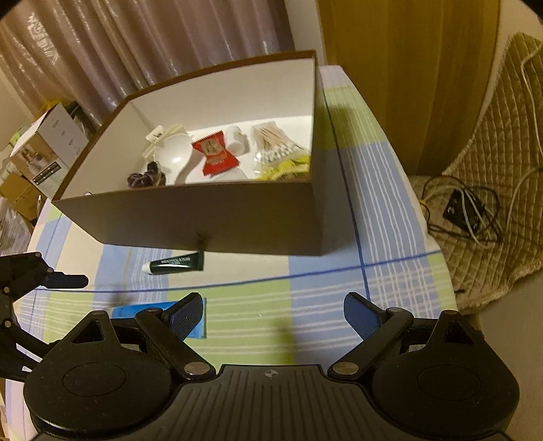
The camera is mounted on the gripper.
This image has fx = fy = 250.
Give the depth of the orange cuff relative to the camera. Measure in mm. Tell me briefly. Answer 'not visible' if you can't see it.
not visible

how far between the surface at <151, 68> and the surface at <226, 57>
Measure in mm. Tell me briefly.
Straight line: 430 millimeters.

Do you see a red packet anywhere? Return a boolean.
True

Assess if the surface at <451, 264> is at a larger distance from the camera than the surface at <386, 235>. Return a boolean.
True

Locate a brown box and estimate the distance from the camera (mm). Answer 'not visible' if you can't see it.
<203, 217>, 218 millimeters

